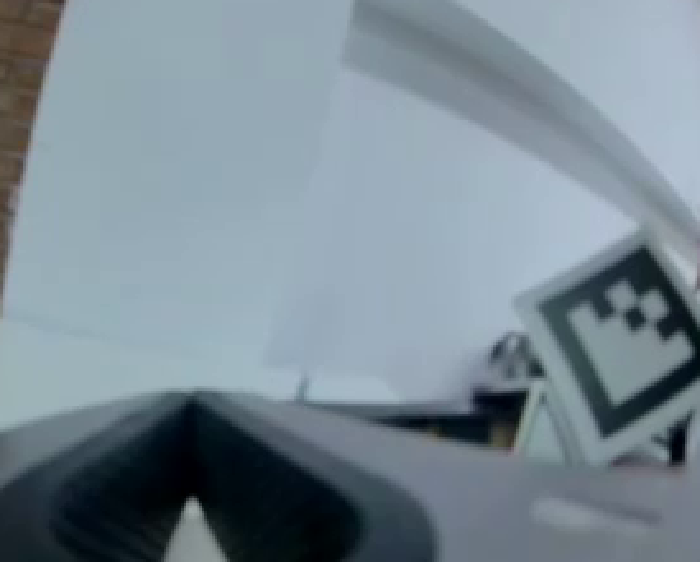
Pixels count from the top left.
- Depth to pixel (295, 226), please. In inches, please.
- I'd say 22.7 in.
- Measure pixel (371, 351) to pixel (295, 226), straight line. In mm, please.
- ~501 mm
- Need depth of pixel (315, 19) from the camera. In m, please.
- Around 0.498 m.
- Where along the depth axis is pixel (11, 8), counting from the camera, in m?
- Around 0.372 m.
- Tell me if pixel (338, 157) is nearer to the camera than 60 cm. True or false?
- false
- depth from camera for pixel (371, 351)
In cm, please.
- The depth is 99.0 cm.
